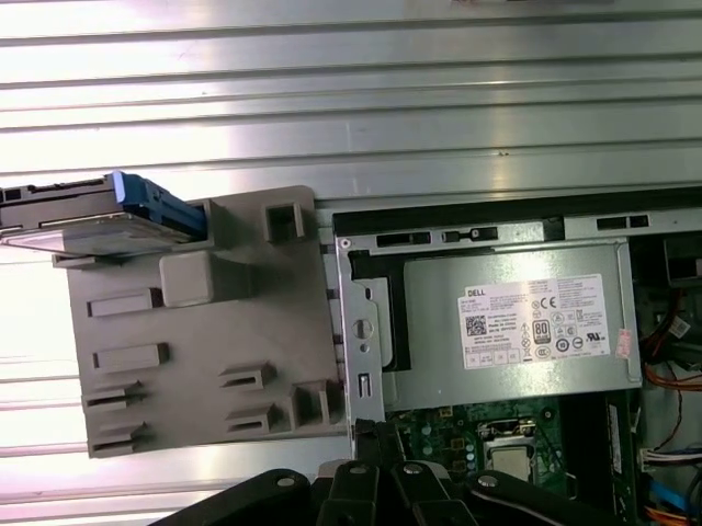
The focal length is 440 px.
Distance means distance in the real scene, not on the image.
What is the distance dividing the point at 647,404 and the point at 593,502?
95 millimetres

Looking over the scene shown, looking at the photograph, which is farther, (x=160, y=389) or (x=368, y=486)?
(x=160, y=389)

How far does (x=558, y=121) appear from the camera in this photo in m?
0.391

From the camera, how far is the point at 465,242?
216 mm

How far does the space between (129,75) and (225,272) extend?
23.7 cm

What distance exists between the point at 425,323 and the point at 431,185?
0.196 meters

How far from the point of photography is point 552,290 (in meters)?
0.225

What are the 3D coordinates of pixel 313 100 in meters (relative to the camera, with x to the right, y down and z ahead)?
(-0.034, -0.150, 0.387)

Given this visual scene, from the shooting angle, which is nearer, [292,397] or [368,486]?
[368,486]

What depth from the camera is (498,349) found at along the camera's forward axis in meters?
0.223

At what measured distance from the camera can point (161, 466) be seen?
14.58 inches

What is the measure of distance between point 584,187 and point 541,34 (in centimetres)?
14.6

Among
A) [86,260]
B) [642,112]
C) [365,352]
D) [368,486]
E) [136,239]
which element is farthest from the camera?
[642,112]

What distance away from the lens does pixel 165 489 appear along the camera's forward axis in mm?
370

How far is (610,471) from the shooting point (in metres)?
0.350

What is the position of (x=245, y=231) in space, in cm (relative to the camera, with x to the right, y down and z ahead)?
(-9.1, -3.1, 37.3)

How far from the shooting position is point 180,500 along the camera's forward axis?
14.55 inches

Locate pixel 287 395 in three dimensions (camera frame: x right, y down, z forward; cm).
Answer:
(-5.0, 10.0, 34.1)

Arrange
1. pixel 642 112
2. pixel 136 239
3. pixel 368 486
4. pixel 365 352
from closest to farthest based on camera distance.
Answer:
pixel 368 486 → pixel 365 352 → pixel 136 239 → pixel 642 112

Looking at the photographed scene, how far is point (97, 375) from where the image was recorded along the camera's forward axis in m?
0.365

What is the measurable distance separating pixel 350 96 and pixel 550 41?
0.191m

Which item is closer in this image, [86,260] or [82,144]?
[86,260]

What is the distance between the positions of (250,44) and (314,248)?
0.635ft
